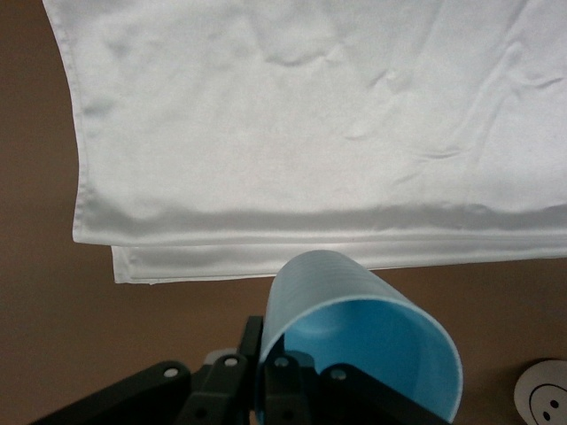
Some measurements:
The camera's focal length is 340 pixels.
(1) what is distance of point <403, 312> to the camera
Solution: approximately 0.171 m
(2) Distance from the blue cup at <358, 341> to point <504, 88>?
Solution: approximately 0.315 m
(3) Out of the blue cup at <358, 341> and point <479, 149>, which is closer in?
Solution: the blue cup at <358, 341>
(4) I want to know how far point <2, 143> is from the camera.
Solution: approximately 0.405 m
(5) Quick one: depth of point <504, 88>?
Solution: approximately 0.350 m
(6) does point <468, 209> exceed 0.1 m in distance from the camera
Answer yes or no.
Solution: yes
